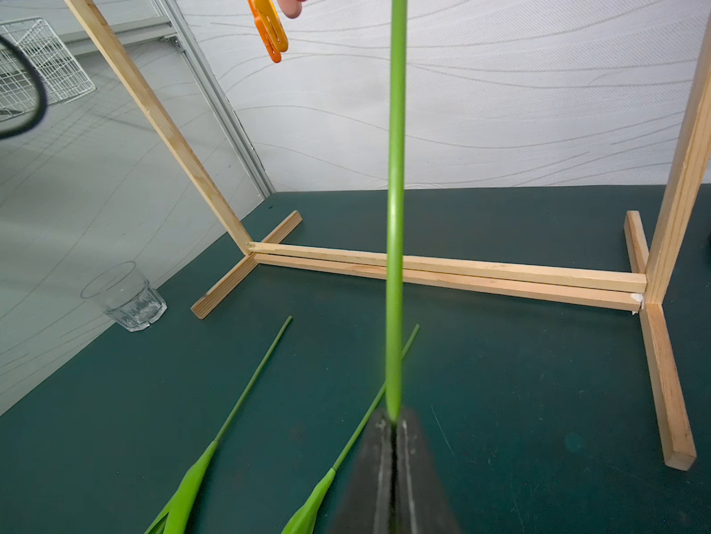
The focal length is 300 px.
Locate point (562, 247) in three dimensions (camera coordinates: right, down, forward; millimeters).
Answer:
(279, -24, 375)

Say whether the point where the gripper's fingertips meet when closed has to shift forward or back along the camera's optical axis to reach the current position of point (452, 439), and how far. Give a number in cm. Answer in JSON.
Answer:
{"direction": "forward", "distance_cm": 16.4}

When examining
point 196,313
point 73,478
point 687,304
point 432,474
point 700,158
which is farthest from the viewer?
point 196,313

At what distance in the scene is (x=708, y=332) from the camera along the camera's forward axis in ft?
0.793

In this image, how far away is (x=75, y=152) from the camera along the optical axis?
595 millimetres

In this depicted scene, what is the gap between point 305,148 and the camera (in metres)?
0.738

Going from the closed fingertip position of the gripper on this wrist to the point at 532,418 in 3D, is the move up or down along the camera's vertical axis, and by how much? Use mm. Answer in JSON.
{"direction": "down", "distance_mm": 74}

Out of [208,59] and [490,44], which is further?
[208,59]

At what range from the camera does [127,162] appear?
653mm

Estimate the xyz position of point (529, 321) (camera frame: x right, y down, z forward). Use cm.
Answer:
(19.4, 5.6, 31.5)

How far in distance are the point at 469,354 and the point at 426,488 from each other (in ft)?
0.904

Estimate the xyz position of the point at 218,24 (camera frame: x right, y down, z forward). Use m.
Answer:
(-0.286, -0.478, 0.654)

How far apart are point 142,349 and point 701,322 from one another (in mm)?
722

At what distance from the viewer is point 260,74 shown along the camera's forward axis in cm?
67.5

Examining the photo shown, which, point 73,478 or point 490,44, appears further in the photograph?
point 490,44

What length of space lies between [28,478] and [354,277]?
1.470ft

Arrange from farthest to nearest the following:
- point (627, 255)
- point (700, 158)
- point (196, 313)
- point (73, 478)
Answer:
point (196, 313) > point (73, 478) > point (627, 255) > point (700, 158)

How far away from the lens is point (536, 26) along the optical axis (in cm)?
38.9

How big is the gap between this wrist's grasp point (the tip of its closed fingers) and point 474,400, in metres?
0.219

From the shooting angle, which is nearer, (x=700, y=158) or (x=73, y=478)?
(x=700, y=158)

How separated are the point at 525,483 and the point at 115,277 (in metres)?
0.630

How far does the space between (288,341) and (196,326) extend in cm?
19.4

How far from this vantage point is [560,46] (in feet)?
1.265

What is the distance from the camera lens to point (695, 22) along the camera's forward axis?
303 mm

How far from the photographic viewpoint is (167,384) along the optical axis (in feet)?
1.447

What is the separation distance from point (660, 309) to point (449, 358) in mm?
199

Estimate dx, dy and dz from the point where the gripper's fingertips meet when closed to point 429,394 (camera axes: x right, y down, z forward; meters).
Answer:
(0.066, 0.070, 0.201)
